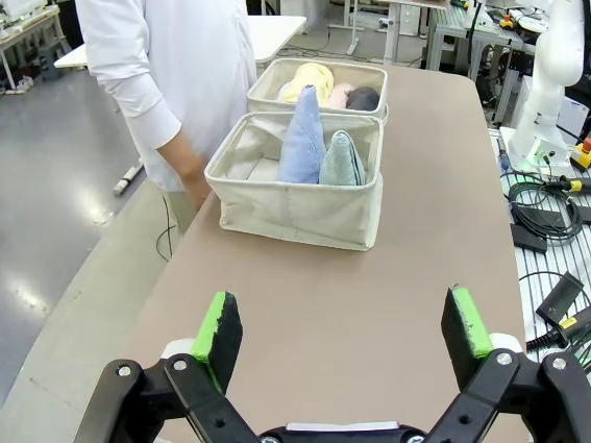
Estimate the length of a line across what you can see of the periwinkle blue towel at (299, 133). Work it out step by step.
Real span ≈ 6.4 cm
Opposite edges: (286, 131), (322, 138)
Span in the image = √((322 - 286)² + (138 - 131)²) = 37 px
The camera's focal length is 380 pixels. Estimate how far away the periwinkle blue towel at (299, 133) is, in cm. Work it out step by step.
Depth = focal length × real span / span in the image = 380 × 6.4 / 37 = 65.7 cm
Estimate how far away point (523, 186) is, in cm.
98.1
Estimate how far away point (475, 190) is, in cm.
75.5
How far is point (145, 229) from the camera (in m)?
1.818
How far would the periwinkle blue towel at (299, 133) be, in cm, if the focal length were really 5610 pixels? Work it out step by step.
Depth = focal length × real span / span in the image = 5610 × 6.4 / 37 = 970.4 cm
